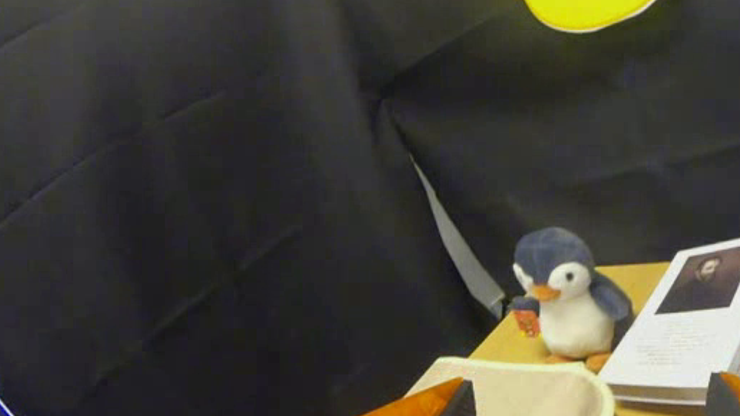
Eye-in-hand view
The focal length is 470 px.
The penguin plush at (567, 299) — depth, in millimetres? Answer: 546 millimeters.
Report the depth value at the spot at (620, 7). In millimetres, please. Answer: 602 millimeters.
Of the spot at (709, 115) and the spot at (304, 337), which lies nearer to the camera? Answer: The spot at (709, 115).
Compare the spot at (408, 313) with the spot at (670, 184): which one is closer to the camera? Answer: The spot at (670, 184).
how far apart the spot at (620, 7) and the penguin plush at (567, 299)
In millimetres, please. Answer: 523 millimeters.
